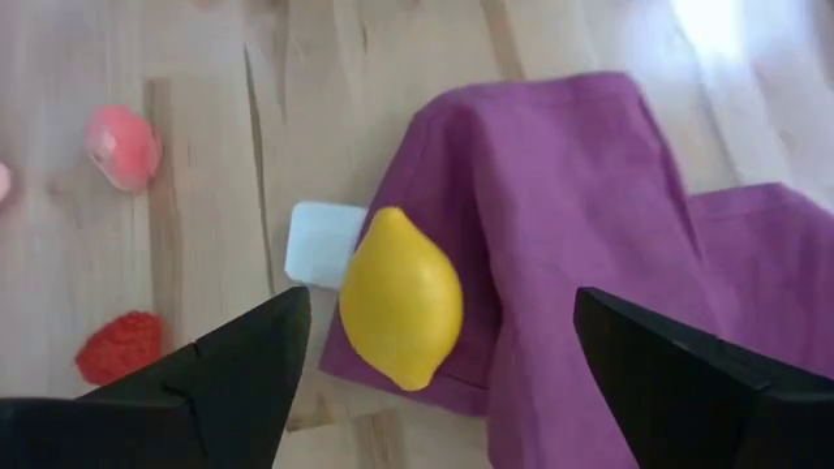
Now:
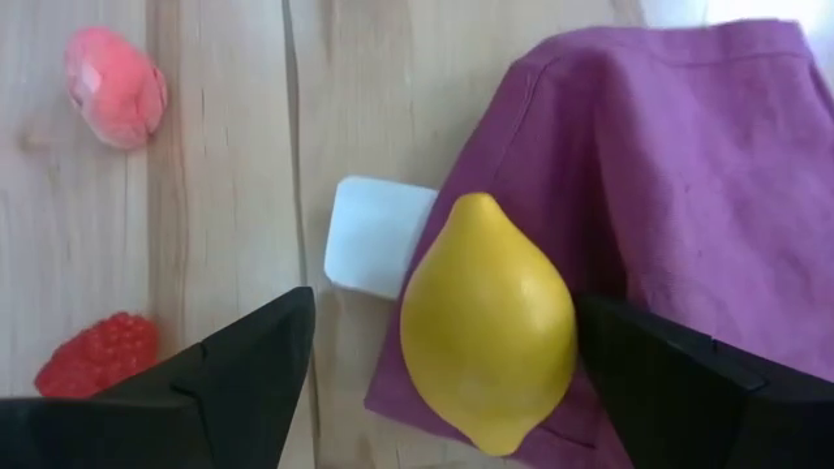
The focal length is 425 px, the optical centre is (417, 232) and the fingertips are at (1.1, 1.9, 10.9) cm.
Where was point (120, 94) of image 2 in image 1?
[129, 152]
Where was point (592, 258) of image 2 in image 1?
[475, 250]
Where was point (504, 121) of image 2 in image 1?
[410, 156]
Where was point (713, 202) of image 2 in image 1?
[566, 205]
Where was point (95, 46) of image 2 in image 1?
[112, 119]
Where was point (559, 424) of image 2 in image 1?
[453, 370]
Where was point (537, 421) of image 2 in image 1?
[438, 362]
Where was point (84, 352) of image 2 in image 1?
[110, 336]
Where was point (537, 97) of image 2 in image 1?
[431, 138]
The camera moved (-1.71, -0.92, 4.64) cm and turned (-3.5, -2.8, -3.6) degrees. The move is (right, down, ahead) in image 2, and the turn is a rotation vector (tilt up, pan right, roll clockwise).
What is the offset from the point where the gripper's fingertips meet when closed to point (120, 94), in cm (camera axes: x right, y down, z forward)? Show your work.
Match in image 1: (129, 152)
Lens distortion: small
Corrected for the turn = (129, 152) rotated by (3.5, 2.8, 3.6) degrees = (161, 111)
Parallax in x = 161 − 120 = 41 px
Pixels from centre = 161 − 417 = -256 px
Depth = (focal length × move right − pixels from centre × move ahead) ÷ parallax = (425 × (-1.71) − (-256) × 4.64) ÷ 41 = (-726.75 − (-1187.84)) ÷ 41 = 461.09 ÷ 41 = 11.2 cm
Right of the camera = (x − centre x) × depth ÷ focal length = (120 − 417) × 11.2 ÷ 425 = -7.8 cm
Down from the camera = (y − centre y) × depth ÷ focal length = (94 − 232) × 11.2 ÷ 425 = -3.6 cm
From the fingertips = (right, down, depth) − fingertips = (-7.8, -3.6, 11.2) − (1.1, 1.9, 10.9) = (-8.9, -5.5, 0.3) cm
Would closing now pinch that exact spot? no
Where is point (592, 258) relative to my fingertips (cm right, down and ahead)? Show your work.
Match in image 1: (475, 250)
Lens distortion: small
Corrected for the turn = (475, 250) rotated by (3.5, 2.8, 3.6) degrees = (496, 228)
Parallax in x = 496 − 592 = -96 px
Pixels from centre = 496 − 417 = 79 px
Depth = (focal length × move right − pixels from centre × move ahead) ÷ parallax = (425 × (-1.71) − 79 × 4.64) ÷ (-96) = (-726.75 − 366.56) ÷ (-96) = -1093.31 ÷ (-96) = 11.4 cm
Right of the camera = (x − centre x) × depth ÷ focal length = (592 − 417) × 11.4 ÷ 425 = 4.7 cm
Down from the camera = (y − centre y) × depth ÷ focal length = (258 − 232) × 11.4 ÷ 425 = 0.7 cm
From the fingertips = (right, down, depth) − fingertips = (4.7, 0.7, 11.4) − (1.1, 1.9, 10.9) = (3.6, -1.2, 0.5) cm
Would closing now pinch that exact spot? maybe
